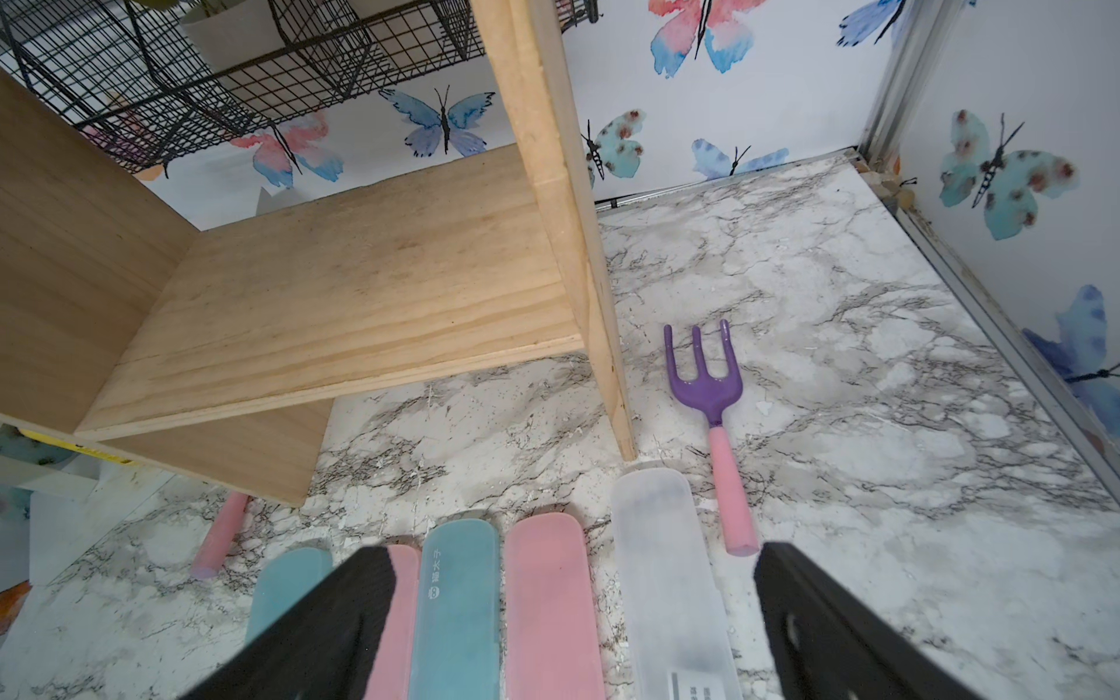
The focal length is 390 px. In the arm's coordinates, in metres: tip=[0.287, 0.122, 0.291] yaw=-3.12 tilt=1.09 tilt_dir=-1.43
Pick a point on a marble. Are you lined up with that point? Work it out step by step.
Marble: pixel (912, 470)
Spot straight below the gripper: (646, 624)
Error right in the image: about 0.234 m
Error up in the image: about 0.104 m
Image right, in the arm's axes = (cos(yaw), sin(yaw)) = (cos(-3.12), sin(-3.12)) = (-1.000, -0.022)
Image up, in the arm's axes = (-sin(yaw), cos(yaw)) = (0.022, -1.000)
Move = error right * image right + error up * image up = 0.234 * (-1.000, -0.022) + 0.104 * (0.022, -1.000) = (-0.232, -0.109) m
New position = tip + move = (0.287, 0.122) + (-0.232, -0.109) = (0.055, 0.013) m
Distance to move = sqrt((-0.232)^2 + (-0.109)^2) = 0.256 m
Lined up (within 0.02 m)? 0.256 >= 0.02, so no
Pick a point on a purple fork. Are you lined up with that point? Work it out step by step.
Purple fork: pixel (706, 395)
Spot straight below the gripper: (646, 624)
Error right in the image: about 0.081 m
Error up in the image: about 0.184 m
Image right, in the arm's axes = (cos(yaw), sin(yaw)) = (cos(-3.12), sin(-3.12)) = (-1.000, -0.022)
Image up, in the arm's axes = (-sin(yaw), cos(yaw)) = (0.022, -1.000)
Move = error right * image right + error up * image up = 0.081 * (-1.000, -0.022) + 0.184 * (0.022, -1.000) = (-0.077, -0.186) m
New position = tip + move = (0.287, 0.122) + (-0.077, -0.186) = (0.210, -0.064) m
Distance to move = sqrt((-0.077)^2 + (-0.186)^2) = 0.201 m
Lined up (within 0.02 m)? 0.201 >= 0.02, so no
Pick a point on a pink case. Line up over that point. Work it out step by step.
Pink case: pixel (554, 664)
Spot straight below the gripper: (646, 624)
Error right in the image: about -0.077 m
Error up in the image: about -0.025 m
Image right, in the arm's axes = (cos(yaw), sin(yaw)) = (cos(-3.12), sin(-3.12)) = (-1.000, -0.022)
Image up, in the arm's axes = (-sin(yaw), cos(yaw)) = (0.022, -1.000)
Move = error right * image right + error up * image up = -0.077 * (-1.000, -0.022) + (-0.025) * (0.022, -1.000) = (0.076, 0.027) m
New position = tip + move = (0.287, 0.122) + (0.076, 0.027) = (0.363, 0.149) m
Distance to move = sqrt(0.076^2 + 0.027^2) = 0.081 m
Lined up already (within 0.02 m)? 0.081 >= 0.02, so no
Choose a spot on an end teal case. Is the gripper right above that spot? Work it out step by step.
End teal case: pixel (457, 650)
Spot straight below the gripper: (646, 624)
Error right in the image: about -0.163 m
Error up in the image: about -0.017 m
Image right, in the arm's axes = (cos(yaw), sin(yaw)) = (cos(-3.12), sin(-3.12)) = (-1.000, -0.022)
Image up, in the arm's axes = (-sin(yaw), cos(yaw)) = (0.022, -1.000)
Move = error right * image right + error up * image up = -0.163 * (-1.000, -0.022) + (-0.017) * (0.022, -1.000) = (0.163, 0.021) m
New position = tip + move = (0.287, 0.122) + (0.163, 0.021) = (0.450, 0.143) m
Distance to move = sqrt(0.163^2 + 0.021^2) = 0.164 m
Lined up (within 0.02 m)? 0.164 >= 0.02, so no
